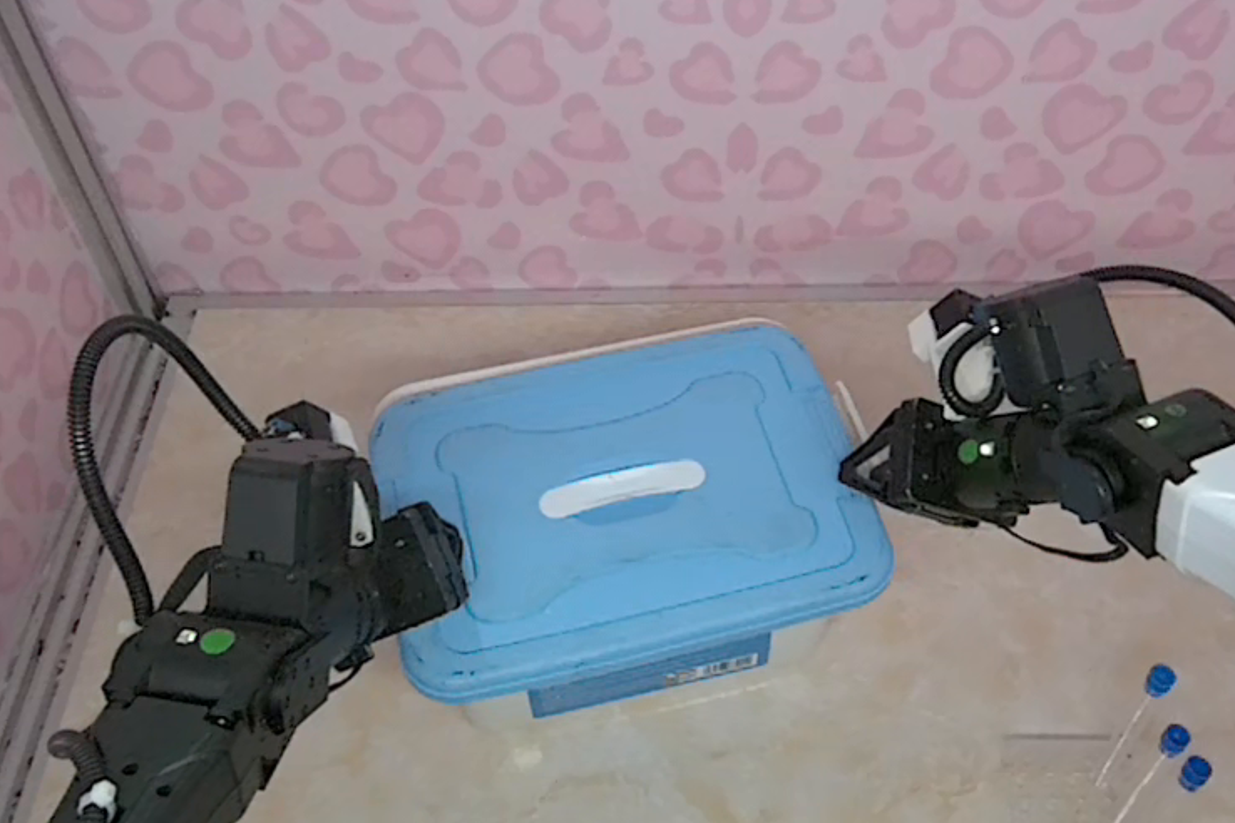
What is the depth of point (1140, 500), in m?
0.621
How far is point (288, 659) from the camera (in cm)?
57.6
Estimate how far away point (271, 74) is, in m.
1.071
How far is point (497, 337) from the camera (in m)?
1.206
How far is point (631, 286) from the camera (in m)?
1.257
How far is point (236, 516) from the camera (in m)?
0.610
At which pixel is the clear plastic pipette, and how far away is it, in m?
(623, 773), 0.923 m
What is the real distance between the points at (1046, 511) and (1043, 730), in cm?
20.5
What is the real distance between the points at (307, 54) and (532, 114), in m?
0.196
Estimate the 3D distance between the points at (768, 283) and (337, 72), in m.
0.457
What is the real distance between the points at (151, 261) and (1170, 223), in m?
1.000
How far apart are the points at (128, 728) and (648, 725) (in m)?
0.478
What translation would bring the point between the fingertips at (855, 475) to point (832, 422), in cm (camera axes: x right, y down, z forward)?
-1.0, -3.6, 5.3
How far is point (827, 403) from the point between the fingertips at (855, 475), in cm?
7.6
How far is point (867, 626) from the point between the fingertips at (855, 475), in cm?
19.0
